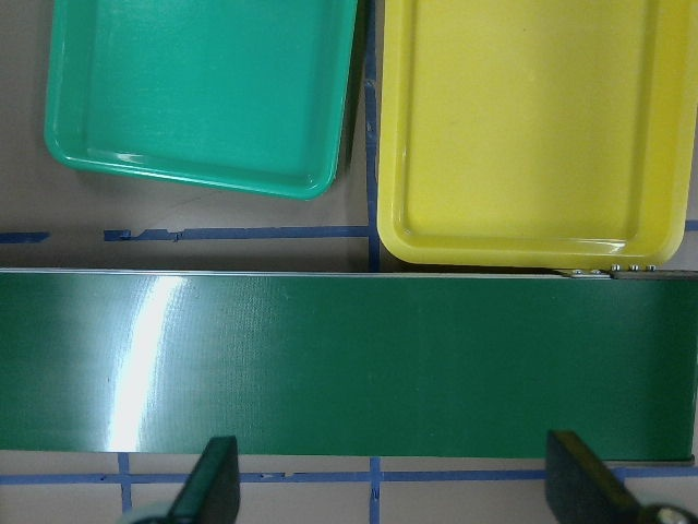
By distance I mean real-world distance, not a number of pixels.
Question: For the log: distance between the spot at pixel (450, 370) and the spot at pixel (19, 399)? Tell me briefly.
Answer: Best guess: 14 inches.

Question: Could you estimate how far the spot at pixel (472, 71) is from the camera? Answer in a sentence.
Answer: It's roughly 18 inches from the lens.

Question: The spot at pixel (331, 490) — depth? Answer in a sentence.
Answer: The spot at pixel (331, 490) sits about 19 inches away.

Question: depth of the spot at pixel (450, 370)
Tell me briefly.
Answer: Maybe 16 inches.

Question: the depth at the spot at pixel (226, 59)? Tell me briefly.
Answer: Close to 18 inches.

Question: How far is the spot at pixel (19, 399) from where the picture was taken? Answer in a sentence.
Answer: That's 16 inches.

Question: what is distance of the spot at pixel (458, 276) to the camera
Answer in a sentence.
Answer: The depth is 16 inches.

